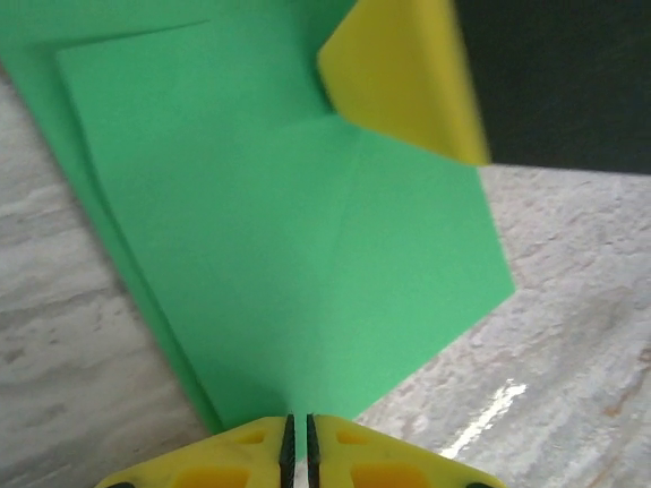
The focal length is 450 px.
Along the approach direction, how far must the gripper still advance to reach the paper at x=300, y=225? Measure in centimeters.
2.4 cm
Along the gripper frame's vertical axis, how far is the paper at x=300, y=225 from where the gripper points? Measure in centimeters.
3.9 cm up
